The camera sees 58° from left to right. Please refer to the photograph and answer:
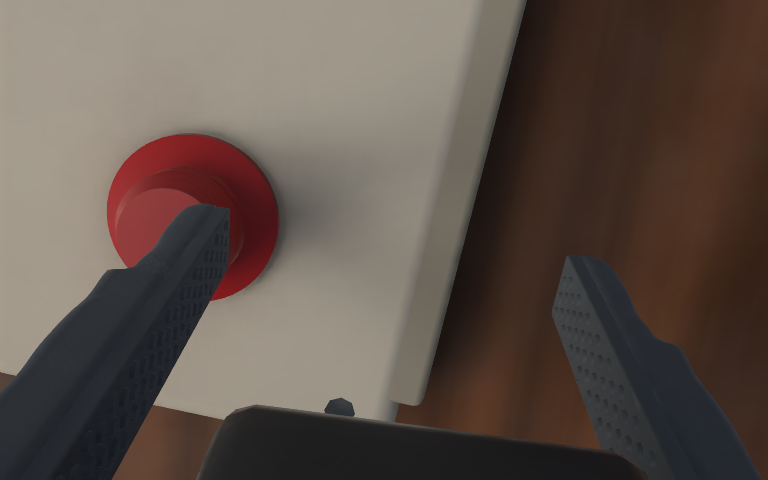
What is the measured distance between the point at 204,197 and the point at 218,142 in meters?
0.021

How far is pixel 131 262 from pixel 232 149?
40mm

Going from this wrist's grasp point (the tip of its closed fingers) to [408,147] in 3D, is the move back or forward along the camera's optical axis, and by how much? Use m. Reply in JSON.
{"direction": "forward", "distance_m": 0.020}

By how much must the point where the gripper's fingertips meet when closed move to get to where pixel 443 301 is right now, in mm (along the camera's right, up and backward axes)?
(15, -13, -32)

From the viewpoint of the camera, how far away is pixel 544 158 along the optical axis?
0.762 feet

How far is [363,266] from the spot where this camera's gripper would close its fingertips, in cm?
3.0

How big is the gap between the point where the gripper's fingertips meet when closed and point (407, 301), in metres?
0.035

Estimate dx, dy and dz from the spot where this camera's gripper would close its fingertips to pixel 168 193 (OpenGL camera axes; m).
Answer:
(-0.056, 0.017, -0.001)

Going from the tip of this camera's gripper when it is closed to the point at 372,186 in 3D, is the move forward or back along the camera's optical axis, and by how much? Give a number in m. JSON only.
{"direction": "forward", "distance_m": 0.023}

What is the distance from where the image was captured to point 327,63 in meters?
0.183

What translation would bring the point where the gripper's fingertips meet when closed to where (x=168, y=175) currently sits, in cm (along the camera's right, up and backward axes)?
(-5.7, 2.2, -0.5)

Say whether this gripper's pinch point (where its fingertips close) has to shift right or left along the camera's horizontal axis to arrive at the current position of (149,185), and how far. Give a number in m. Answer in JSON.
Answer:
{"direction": "left", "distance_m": 0.062}

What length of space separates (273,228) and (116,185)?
0.146 feet

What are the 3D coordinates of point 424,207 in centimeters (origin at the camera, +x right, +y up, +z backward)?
(1.1, 0.9, -19.3)

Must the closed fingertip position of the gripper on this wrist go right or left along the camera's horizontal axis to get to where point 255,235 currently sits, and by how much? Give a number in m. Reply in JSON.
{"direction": "left", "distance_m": 0.038}

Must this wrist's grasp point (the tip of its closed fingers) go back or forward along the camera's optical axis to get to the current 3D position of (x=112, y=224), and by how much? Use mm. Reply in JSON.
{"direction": "forward", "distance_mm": 24}

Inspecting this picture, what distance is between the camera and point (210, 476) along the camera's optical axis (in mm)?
43

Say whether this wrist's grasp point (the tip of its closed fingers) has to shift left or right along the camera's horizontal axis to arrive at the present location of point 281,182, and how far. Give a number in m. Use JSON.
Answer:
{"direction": "left", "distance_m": 0.031}

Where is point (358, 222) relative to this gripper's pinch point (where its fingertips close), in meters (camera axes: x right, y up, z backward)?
(-0.010, 0.010, -0.026)

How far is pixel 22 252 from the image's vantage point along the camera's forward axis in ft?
0.656
